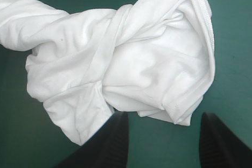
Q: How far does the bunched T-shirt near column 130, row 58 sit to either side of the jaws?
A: 4.2 cm to the left
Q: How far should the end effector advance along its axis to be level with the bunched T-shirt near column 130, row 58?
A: about 21.8 cm
